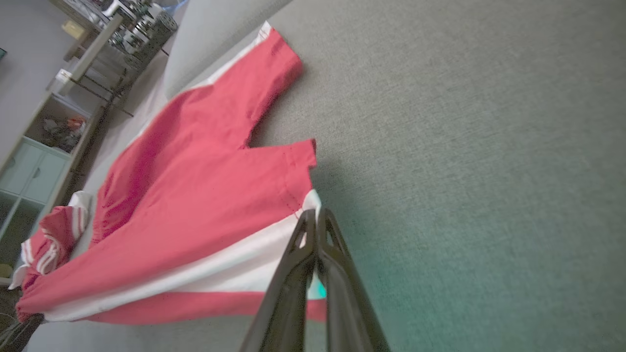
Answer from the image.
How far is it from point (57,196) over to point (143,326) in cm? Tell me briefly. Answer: roughly 236.8 cm
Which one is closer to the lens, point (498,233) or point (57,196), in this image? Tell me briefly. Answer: Closer: point (498,233)
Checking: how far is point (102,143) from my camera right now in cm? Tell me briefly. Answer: Around 217.4 cm.
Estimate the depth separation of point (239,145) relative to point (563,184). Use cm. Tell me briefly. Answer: Estimated 10.8 cm.
